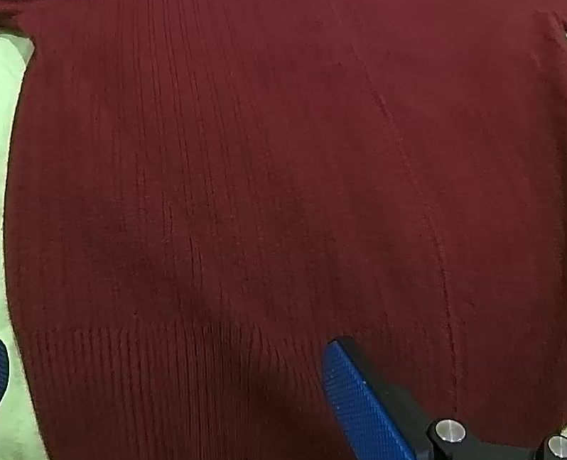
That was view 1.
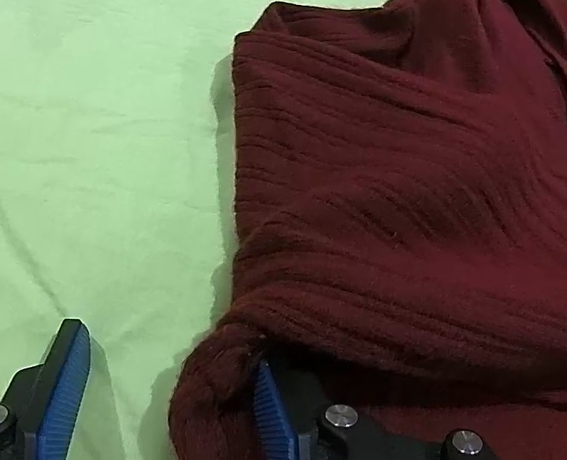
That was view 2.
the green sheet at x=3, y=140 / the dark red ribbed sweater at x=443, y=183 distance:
15.7 cm
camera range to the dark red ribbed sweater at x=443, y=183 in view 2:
14.2 cm
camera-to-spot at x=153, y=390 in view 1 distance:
15.9 cm
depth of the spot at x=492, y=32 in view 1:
32.0 cm
